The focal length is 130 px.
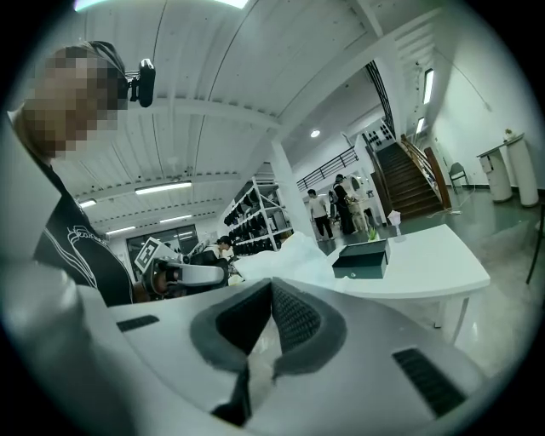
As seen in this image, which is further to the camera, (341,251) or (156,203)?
(156,203)

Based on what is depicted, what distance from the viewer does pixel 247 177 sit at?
10.423 ft

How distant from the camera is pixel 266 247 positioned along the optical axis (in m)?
2.028

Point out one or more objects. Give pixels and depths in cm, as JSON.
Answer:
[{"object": "green box", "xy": [360, 259], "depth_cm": 53.7}]

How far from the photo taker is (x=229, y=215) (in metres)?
3.047

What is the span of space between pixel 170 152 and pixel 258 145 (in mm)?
1668

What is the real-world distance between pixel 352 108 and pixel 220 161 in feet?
18.582

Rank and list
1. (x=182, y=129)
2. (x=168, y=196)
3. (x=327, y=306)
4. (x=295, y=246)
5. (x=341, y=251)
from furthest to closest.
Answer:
(x=168, y=196) → (x=182, y=129) → (x=341, y=251) → (x=295, y=246) → (x=327, y=306)

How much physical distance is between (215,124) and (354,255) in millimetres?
2319

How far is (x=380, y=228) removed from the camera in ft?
7.852

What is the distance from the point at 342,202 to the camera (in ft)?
10.010

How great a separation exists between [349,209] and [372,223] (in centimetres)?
70.7

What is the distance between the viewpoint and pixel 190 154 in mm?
2023

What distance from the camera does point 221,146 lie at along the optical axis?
2.184 m

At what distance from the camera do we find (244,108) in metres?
1.516

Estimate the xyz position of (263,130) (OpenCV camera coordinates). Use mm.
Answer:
(-160, -1577, 2115)

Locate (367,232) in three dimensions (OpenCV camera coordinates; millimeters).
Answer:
(2186, 383, 2554)
